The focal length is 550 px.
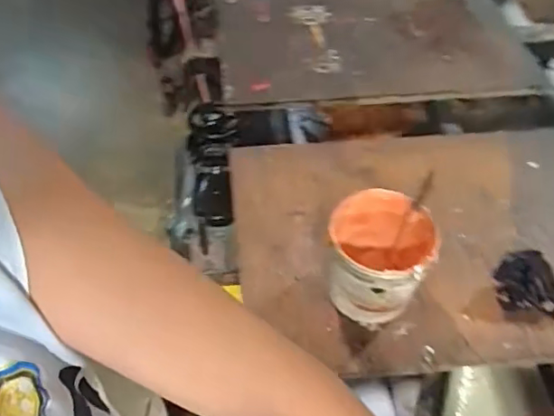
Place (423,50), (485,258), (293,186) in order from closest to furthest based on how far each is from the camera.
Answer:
(485,258)
(293,186)
(423,50)

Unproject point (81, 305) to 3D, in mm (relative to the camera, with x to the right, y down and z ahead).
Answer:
(-100, 50, 276)

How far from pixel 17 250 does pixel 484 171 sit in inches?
30.96

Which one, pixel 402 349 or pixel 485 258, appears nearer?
pixel 402 349

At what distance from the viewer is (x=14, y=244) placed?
22.8 centimetres

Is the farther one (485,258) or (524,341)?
(485,258)

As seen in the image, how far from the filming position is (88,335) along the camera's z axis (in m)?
0.281

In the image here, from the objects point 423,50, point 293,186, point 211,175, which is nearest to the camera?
point 293,186

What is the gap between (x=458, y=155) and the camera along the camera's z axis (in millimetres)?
886

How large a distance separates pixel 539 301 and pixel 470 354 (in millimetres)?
133

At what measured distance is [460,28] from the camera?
1104 millimetres

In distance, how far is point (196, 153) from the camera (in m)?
1.882

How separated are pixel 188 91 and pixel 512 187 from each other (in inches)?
62.76

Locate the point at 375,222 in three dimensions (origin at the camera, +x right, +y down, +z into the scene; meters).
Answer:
(0.127, 0.019, 0.711)

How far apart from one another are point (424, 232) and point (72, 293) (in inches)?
19.46

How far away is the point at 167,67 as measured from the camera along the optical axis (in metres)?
2.439

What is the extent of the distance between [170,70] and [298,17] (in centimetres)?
134.2

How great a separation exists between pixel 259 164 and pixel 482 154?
0.362 meters

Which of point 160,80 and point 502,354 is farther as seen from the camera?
point 160,80

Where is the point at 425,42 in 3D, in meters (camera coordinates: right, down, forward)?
(0.300, -0.335, 1.123)

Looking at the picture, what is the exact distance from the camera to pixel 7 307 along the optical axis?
0.231 m

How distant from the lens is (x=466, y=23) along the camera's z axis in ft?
3.613

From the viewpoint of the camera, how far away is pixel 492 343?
27.23 inches
